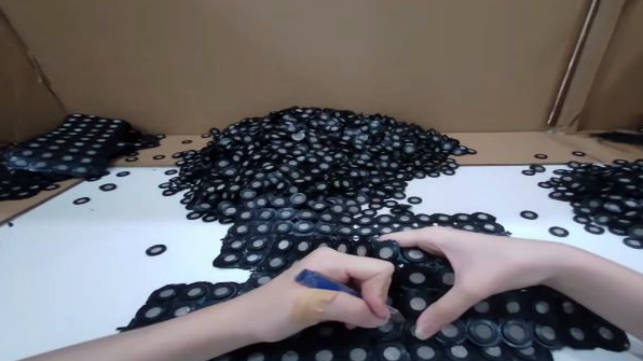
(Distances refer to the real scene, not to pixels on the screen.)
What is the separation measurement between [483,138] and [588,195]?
262 mm

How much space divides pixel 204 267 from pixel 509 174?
0.425 m

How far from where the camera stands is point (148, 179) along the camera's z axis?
54.6 cm

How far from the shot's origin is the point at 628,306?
17.6 cm

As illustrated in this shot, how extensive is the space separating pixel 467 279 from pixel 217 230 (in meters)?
0.282

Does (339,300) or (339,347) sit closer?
(339,300)

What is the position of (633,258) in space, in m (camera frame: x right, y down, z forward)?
(0.296, 0.098, 0.284)

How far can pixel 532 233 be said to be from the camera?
0.334 meters

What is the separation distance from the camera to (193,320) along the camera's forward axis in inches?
8.49

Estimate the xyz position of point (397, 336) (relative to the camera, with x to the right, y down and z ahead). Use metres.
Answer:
(0.055, 0.145, 0.231)

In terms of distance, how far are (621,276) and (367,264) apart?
149mm

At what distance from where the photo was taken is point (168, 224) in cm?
42.2

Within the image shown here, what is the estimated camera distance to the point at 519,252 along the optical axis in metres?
0.203

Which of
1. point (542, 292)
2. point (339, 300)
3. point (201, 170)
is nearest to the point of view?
point (339, 300)

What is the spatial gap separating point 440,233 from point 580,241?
196 mm

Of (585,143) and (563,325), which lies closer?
(563,325)

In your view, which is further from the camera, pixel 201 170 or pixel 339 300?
pixel 201 170

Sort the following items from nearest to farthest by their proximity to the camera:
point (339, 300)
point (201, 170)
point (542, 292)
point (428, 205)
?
point (339, 300)
point (542, 292)
point (428, 205)
point (201, 170)

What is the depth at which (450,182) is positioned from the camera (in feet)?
1.493

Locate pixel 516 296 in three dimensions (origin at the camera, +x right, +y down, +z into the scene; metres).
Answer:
(0.142, 0.111, 0.227)

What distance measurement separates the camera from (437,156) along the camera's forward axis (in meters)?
0.513

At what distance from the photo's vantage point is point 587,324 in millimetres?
219

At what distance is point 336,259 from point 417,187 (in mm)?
267
